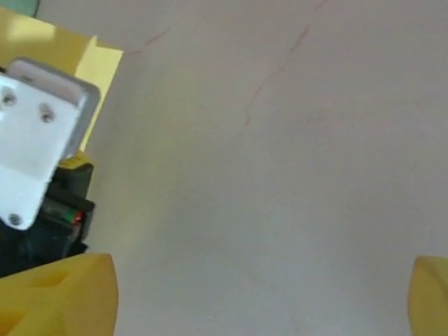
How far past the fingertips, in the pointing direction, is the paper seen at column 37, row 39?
About 17.4 centimeters.

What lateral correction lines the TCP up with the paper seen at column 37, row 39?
Left: 11.4 centimeters.

